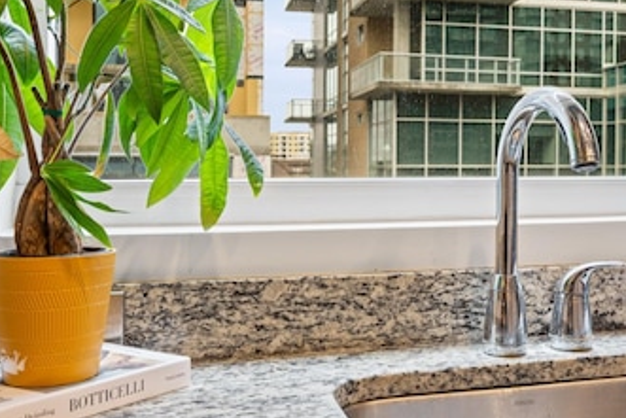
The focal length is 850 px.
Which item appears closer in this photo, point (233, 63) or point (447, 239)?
point (233, 63)

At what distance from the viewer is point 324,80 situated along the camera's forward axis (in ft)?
4.21

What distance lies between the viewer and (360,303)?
1117 millimetres

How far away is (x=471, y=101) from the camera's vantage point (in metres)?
1.32

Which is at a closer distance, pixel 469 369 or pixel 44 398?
pixel 44 398

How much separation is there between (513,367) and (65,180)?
1.86 feet

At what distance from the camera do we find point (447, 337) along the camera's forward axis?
44.8 inches

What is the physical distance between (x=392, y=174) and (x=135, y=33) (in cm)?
62

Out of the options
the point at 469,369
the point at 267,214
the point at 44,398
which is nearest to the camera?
the point at 44,398

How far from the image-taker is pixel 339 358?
1.07 metres

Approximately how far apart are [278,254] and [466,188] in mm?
335

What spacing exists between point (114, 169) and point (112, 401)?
437 mm

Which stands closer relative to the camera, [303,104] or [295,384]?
[295,384]

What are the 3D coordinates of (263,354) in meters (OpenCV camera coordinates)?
(-0.06, 0.18, 1.09)

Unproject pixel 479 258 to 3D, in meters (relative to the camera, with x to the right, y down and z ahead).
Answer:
(0.23, 0.07, 1.16)

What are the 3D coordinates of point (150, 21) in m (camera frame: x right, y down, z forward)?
(-0.14, -0.16, 0.76)

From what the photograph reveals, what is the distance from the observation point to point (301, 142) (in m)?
1.28

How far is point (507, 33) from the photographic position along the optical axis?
1.33 m

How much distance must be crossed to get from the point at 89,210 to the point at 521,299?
1.89ft

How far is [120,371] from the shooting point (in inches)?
35.7

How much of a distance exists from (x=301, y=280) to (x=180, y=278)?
0.49 ft

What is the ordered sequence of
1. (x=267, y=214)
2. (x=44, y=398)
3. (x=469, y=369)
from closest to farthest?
(x=44, y=398)
(x=469, y=369)
(x=267, y=214)

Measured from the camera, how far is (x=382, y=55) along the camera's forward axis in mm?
1296
